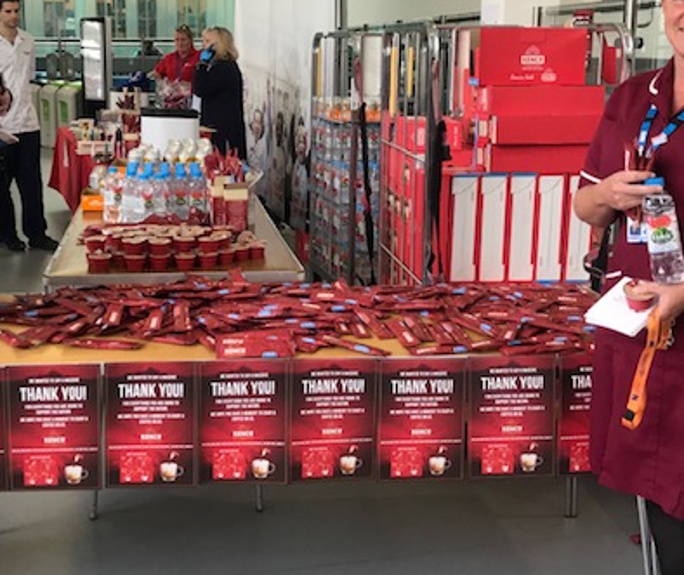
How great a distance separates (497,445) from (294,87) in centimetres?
607

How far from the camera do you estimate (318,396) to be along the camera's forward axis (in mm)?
2314

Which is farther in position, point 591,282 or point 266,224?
point 266,224

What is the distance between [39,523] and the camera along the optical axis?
120 inches

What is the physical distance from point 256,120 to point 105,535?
285 inches

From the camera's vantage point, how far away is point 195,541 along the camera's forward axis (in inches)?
117

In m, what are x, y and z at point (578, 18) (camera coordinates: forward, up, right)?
(4.67, 1.32, 1.16)

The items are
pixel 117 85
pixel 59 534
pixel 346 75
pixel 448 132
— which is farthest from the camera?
pixel 117 85

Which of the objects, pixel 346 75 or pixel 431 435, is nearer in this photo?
pixel 431 435

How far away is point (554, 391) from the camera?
2.41m

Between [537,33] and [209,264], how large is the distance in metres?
1.58

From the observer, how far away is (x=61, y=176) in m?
7.65

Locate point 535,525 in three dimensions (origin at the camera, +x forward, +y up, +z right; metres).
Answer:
(3.11, -0.75, 0.61)

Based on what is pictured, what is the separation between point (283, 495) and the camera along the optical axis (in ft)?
10.8

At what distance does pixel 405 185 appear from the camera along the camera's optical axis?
414 centimetres

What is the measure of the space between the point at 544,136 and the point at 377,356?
1587 mm

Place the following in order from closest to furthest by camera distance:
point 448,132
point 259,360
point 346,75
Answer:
point 259,360
point 448,132
point 346,75

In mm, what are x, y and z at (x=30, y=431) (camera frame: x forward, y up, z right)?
(2256, -339, -734)

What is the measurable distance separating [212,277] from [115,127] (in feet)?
11.6

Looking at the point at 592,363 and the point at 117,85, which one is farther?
the point at 117,85

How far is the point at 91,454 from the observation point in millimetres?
2282

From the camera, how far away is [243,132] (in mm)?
8754

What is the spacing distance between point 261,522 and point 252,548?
0.17 meters
